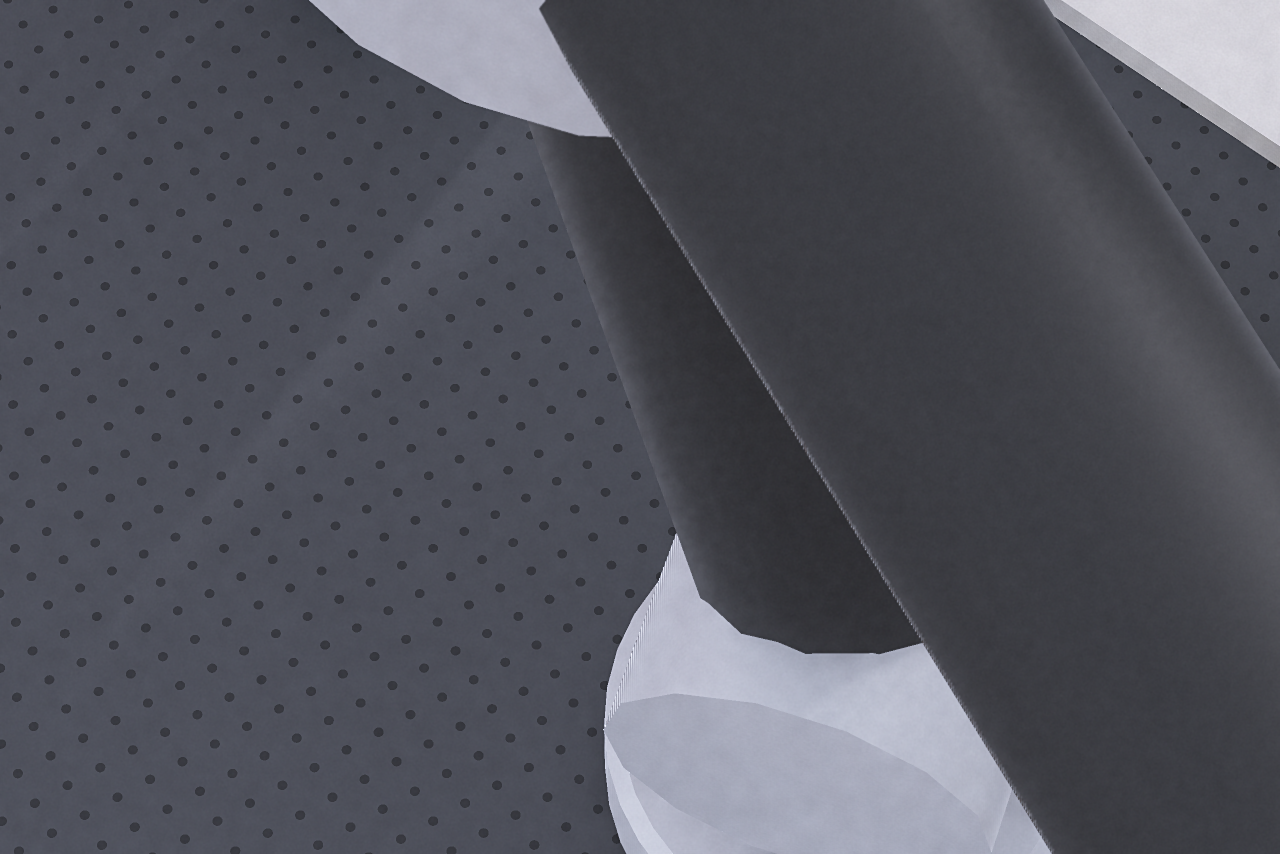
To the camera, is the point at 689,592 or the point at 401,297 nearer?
the point at 689,592

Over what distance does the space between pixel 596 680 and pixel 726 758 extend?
0.135 metres

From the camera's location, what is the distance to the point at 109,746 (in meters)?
1.053

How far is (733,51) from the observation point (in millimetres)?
633

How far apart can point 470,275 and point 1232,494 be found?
1.688 feet

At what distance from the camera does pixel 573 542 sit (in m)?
1.078

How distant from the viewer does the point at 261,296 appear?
3.638 feet

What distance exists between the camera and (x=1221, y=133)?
1130 mm

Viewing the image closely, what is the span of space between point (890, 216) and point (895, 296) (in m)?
0.012

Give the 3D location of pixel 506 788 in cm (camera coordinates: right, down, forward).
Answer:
(-3.4, 9.2, 104.8)

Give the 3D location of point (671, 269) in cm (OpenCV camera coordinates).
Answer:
(0.6, -2.9, 76.0)

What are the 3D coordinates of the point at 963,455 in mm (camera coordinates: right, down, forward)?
(49, 4, 622)

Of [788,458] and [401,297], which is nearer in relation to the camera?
[788,458]

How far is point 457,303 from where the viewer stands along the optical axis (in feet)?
3.635

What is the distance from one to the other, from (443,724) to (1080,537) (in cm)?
45.8

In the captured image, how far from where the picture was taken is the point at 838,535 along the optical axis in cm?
85.0

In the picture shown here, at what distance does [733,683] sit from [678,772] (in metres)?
0.055

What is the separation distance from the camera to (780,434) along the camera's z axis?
0.813 m

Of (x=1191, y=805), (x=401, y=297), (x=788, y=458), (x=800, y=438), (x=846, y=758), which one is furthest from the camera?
(x=401, y=297)

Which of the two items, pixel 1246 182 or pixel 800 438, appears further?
pixel 1246 182

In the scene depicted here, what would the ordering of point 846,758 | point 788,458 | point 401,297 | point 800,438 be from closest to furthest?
1. point 800,438
2. point 788,458
3. point 846,758
4. point 401,297

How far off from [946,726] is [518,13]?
0.285 meters

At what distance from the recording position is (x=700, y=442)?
0.824 m
